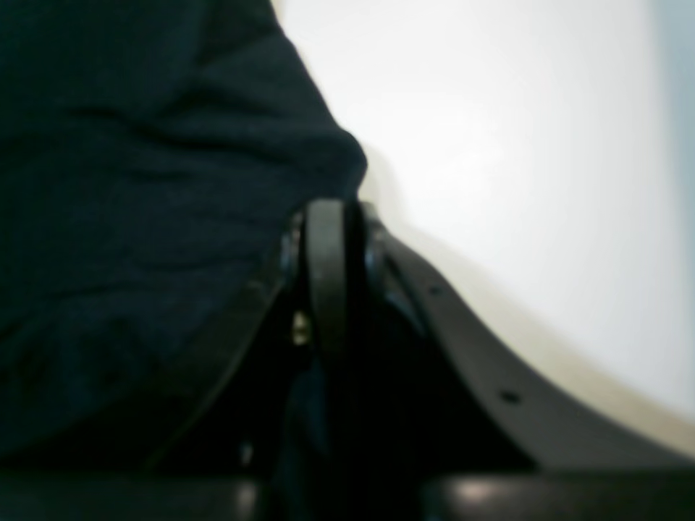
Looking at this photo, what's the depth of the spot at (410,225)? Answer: 112 millimeters
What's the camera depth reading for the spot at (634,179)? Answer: 110 millimeters
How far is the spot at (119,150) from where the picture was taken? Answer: 136 millimeters
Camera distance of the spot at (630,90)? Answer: 115 millimeters
